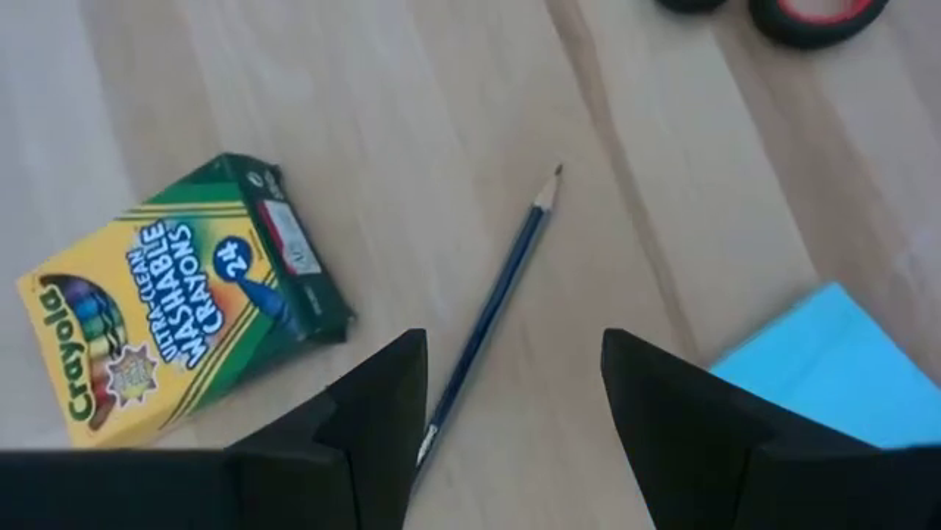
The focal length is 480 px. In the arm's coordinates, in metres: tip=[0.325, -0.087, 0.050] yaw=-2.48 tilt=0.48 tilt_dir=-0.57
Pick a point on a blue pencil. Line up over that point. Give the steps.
Blue pencil: at (485, 321)
Going straight down, the gripper lands at: (533, 341)
Offset right in the image ≈ -0.016 m
Offset up in the image ≈ 0.006 m
Image right, in the arm's axes = (cos(yaw), sin(yaw)) = (cos(-2.48), sin(-2.48)) = (-0.789, -0.614)
Image up, in the arm's axes = (-sin(yaw), cos(yaw)) = (0.614, -0.789)
Move = offset right × image right + offset up × image up = -0.016 × (-0.789, -0.614) + 0.006 × (0.614, -0.789) = (0.016, 0.005) m
Goal = tip + move = (0.325, -0.087) + (0.016, 0.005) = (0.341, -0.082) m
Length of the move = √(0.016² + 0.005²) = 0.017 m
Lined up already (within 0.02 m)? 0.017 < 0.02, so yes
